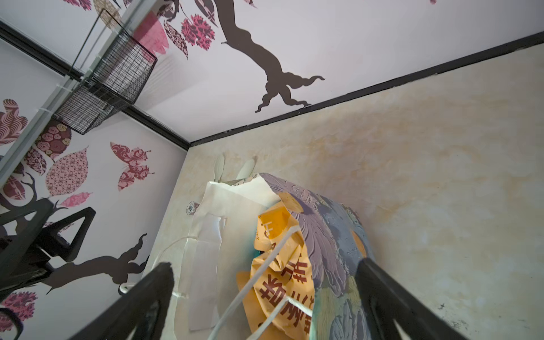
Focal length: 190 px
What's the distance between the spot at pixel (217, 134) and the spot at pixel (128, 123), in inches? Leave out the unit.
13.9
Give me the direct distance from the spot at pixel (193, 255) to the spot at pixel (238, 281). I need it in inches. Leave out the unit.
3.0
Find the distance between the spot at pixel (217, 134) and the camera. I need it in inches. Leave out the unit.
32.9
What depth would a depth sensor at the camera report for the spot at pixel (238, 281), in inches? Leave out the unit.
10.7
What distance is the spot at pixel (128, 123) from the camera at, in inches? Leave out the unit.
30.5
